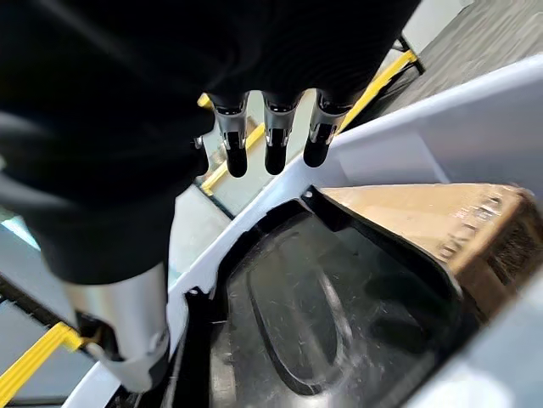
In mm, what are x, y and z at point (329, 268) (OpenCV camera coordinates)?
(54, 38, 203)

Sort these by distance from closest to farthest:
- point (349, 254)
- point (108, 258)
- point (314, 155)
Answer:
point (108, 258)
point (314, 155)
point (349, 254)

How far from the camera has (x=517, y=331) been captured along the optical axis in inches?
4.23

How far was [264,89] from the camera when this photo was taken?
0.077m

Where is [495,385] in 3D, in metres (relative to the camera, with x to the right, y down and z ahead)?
(0.088, 0.062, 0.098)

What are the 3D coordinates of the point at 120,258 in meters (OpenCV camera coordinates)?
(-0.032, 0.010, 0.063)

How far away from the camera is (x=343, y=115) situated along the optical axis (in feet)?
0.379

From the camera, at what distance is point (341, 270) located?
0.635ft

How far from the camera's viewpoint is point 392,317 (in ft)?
0.476

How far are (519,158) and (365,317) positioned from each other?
0.131 meters

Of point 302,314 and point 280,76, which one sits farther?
point 302,314

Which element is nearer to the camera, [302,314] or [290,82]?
[290,82]

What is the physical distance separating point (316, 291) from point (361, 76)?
15.6cm

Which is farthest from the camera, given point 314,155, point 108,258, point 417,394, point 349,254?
point 349,254

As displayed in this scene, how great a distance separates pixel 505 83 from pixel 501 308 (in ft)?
0.389

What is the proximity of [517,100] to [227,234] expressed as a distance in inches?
13.54

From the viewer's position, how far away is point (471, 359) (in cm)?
11.0

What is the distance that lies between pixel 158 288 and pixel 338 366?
4.79 inches

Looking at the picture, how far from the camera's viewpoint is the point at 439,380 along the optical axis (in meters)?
0.112

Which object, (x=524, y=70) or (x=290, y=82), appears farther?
(x=524, y=70)

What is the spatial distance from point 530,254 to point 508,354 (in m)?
0.069

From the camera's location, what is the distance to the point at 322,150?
0.151 metres

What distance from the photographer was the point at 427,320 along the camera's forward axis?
0.432ft
